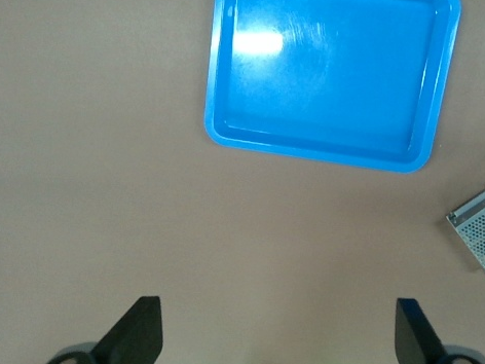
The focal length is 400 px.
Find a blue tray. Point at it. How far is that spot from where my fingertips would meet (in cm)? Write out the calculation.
Where the fingertips would meet: pixel (278, 320), depth ~ 16.4 cm
Blue tray: pixel (331, 57), depth ~ 57.9 cm
Forward = object depth - fingertip depth = 57.9 - 16.4 = 41.5 cm
Right of the fingertips ~ 5.1 cm
Down from the fingertips ~ -22.6 cm
Total distance = sqrt(forward**2 + right**2 + down**2) = sqrt(41.5**2 + 5.1**2 + (-22.6)**2) = 47.5 cm
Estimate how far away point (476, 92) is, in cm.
58.4
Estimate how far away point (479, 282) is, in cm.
65.0
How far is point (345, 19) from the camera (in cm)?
56.7
